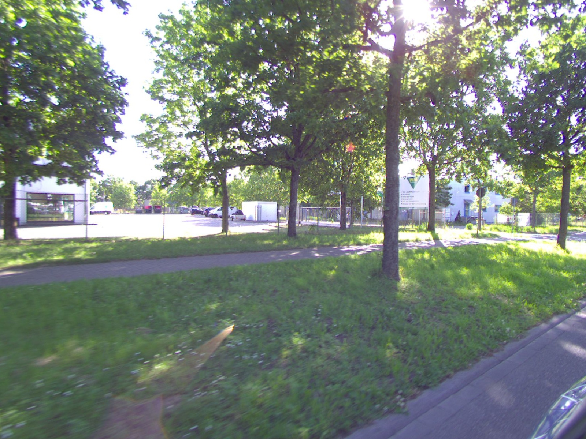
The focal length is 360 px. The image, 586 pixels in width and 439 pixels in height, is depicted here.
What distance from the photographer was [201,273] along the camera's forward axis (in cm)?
700

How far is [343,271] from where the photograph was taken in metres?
8.04

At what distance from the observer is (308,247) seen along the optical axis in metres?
13.0

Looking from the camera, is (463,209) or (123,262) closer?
(123,262)

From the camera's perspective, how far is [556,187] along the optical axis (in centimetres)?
3685

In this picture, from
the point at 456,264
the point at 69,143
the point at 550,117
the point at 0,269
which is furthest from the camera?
the point at 550,117

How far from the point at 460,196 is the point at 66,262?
57.6 m

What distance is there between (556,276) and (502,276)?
1.33 m

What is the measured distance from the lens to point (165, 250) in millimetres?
10440

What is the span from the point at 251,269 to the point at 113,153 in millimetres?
7774

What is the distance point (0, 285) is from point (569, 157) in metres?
17.7

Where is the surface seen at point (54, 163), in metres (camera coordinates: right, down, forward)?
(-8.67, -1.96, 12.88)

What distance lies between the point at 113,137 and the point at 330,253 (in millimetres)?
8734

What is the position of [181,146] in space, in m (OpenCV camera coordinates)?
(-6.33, -4.00, 20.39)

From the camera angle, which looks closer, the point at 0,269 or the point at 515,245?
the point at 0,269

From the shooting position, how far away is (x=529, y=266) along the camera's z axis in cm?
992

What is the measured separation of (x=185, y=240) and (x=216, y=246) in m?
2.73

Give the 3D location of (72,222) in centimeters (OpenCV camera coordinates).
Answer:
(-1643, 26, 2651)

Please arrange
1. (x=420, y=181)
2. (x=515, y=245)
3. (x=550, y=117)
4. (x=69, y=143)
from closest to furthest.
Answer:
1. (x=69, y=143)
2. (x=550, y=117)
3. (x=515, y=245)
4. (x=420, y=181)

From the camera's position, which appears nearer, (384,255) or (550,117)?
(384,255)

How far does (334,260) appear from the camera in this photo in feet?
30.5

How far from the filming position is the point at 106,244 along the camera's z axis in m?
11.5

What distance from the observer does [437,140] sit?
71.9 ft
